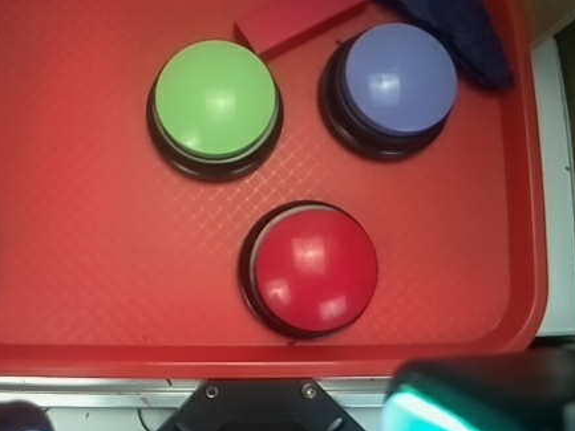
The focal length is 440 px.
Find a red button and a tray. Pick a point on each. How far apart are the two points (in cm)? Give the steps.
Red button: pixel (314, 269), depth ~ 24.7 cm
Tray: pixel (64, 145), depth ~ 28.6 cm
Difference in the image plane ~ 17.7 cm
Depth difference = 28.6 - 24.7 = 3.9 cm
Distance = sqrt(difference in the image plane**2 + depth difference**2) = sqrt(17.7**2 + 3.9**2) = 18.1 cm
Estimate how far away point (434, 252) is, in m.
0.29
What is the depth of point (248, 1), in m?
0.29
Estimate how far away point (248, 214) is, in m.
0.29
